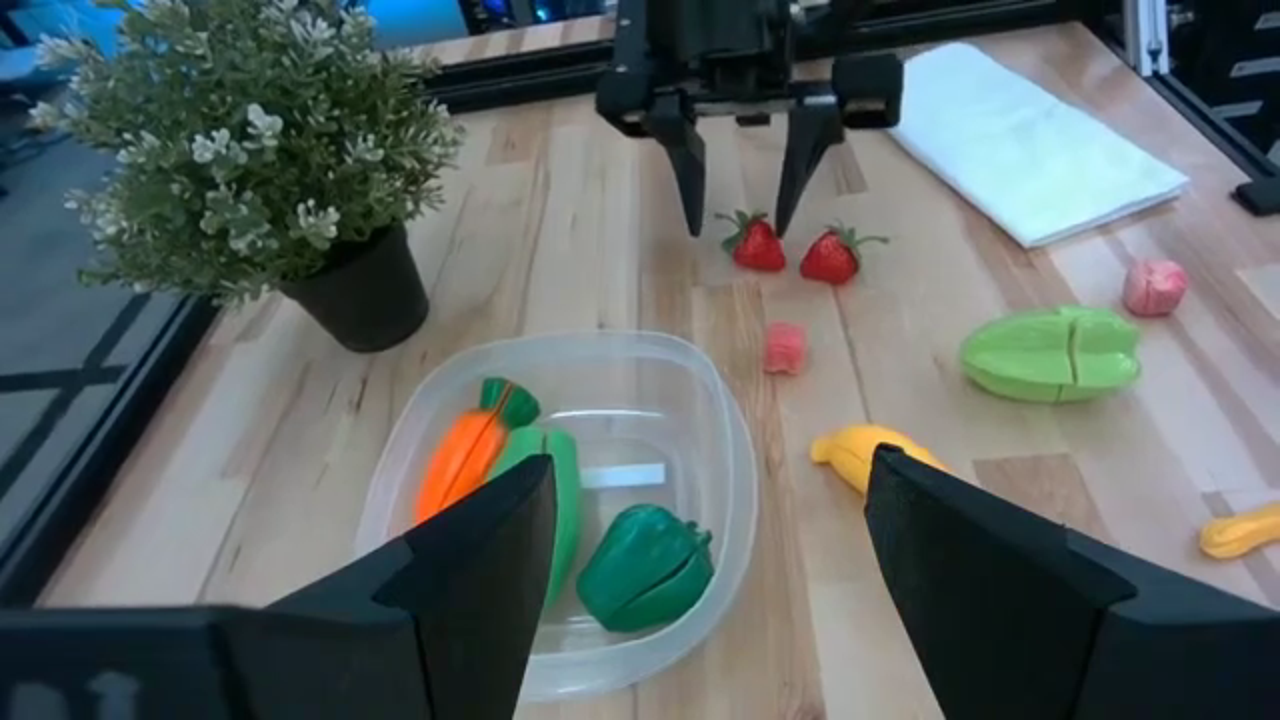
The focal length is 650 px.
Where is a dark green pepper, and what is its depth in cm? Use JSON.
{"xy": [647, 573], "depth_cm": 25.6}
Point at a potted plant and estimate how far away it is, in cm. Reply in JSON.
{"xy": [277, 137], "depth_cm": 27.9}
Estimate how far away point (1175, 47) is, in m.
0.602
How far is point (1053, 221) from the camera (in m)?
0.405
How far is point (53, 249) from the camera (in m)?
2.476
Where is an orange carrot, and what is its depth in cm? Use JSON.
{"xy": [473, 441], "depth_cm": 31.3}
